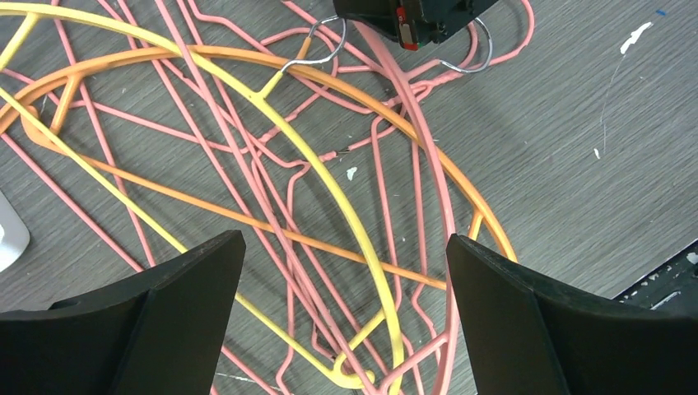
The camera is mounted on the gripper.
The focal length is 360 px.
<question>Calculate the distance from the point at 604,220 to the point at 465,212.
A) 10.5 centimetres B) 5.6 centimetres C) 19.7 centimetres</question>
<answer>A)</answer>
<question>Given 19 centimetres, is the point at 141,276 nearer the camera than that?
A) No B) Yes</question>
<answer>B)</answer>
<question>what's the real distance the point at 495,193 to the point at 183,342
A) 9.0 centimetres B) 23.4 centimetres C) 14.5 centimetres</question>
<answer>B)</answer>
